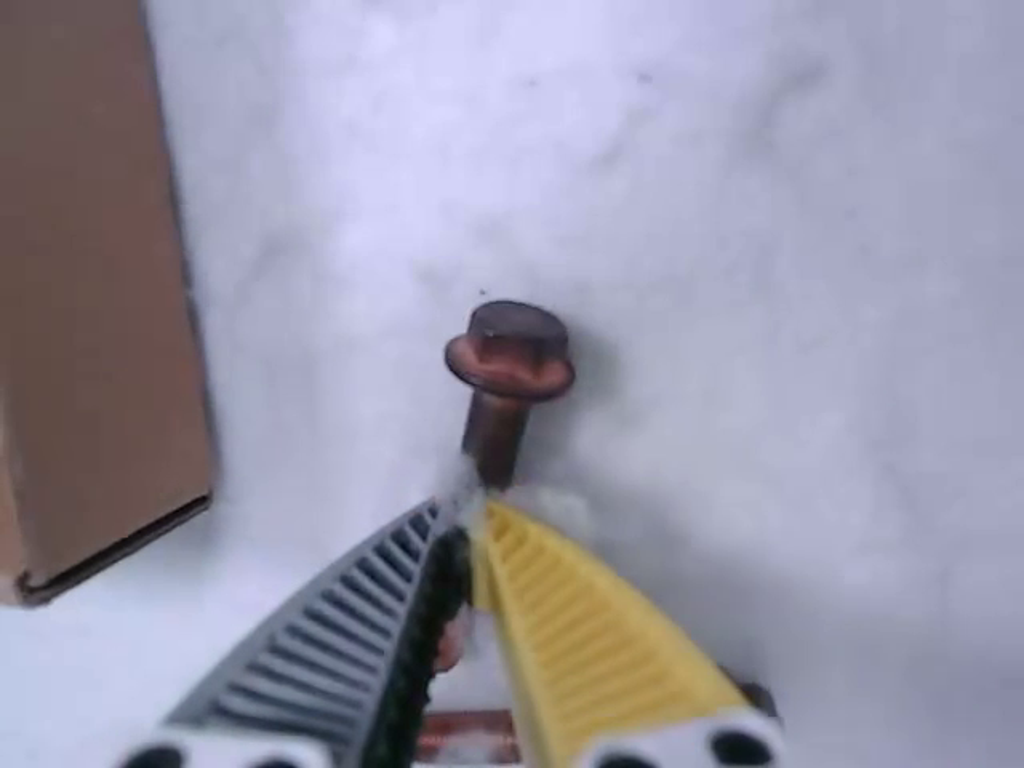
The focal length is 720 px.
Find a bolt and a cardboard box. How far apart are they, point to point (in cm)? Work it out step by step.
Bolt: at (509, 356), depth ≈ 11.1 cm
Cardboard box: at (104, 444), depth ≈ 12.5 cm
Difference in the image plane ≈ 7.1 cm
Depth difference = 12.5 - 11.1 = 1.4 cm
Total distance = √(difference in the image plane² + depth difference²) = √(7.1² + 1.4²) = 7.2 cm
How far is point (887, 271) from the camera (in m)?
0.107
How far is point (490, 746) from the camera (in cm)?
14.9
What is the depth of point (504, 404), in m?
0.116
